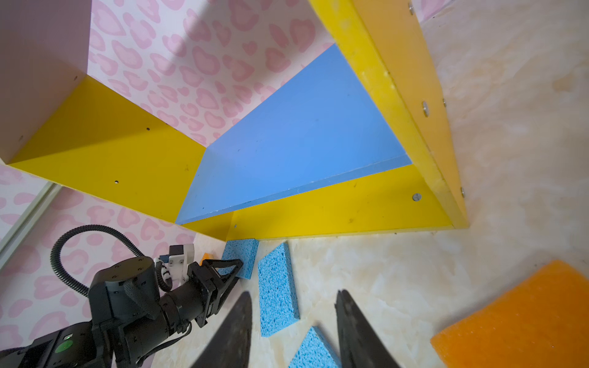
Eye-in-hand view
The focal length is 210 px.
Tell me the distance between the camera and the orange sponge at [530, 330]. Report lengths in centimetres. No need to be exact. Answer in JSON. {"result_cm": 15}
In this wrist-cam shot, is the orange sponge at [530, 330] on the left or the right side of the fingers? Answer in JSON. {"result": "right"}
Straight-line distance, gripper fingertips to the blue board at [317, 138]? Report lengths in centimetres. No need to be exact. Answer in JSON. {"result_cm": 15}
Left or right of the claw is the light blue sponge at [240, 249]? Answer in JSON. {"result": "left"}
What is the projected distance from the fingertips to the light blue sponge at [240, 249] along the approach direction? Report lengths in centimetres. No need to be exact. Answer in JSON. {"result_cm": 29}
